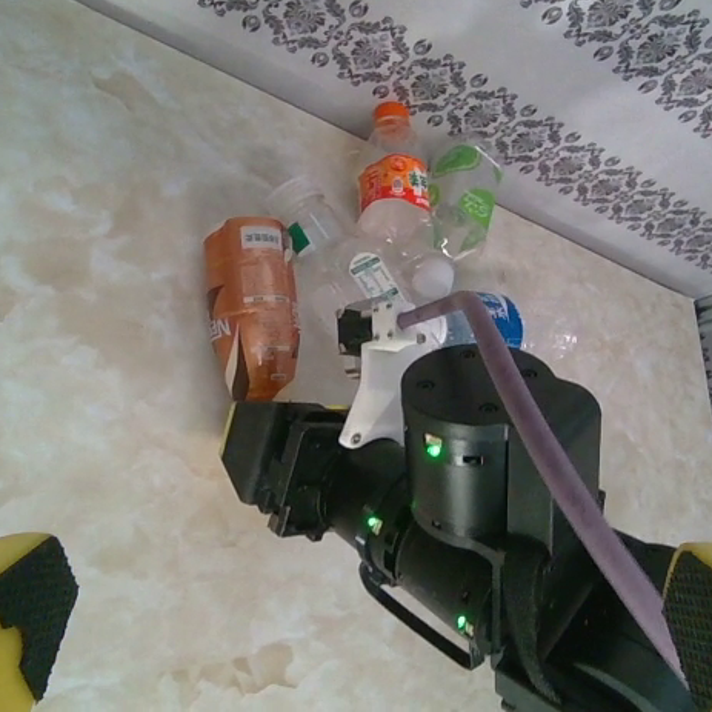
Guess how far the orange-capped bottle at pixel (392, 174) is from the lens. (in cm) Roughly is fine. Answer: around 47 centimeters
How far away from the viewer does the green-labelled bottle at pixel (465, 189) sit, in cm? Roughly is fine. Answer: around 51 centimeters
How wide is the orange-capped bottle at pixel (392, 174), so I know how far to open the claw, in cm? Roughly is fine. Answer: around 5 centimeters
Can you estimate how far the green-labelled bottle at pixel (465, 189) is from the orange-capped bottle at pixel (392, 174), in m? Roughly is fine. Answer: around 0.07 meters
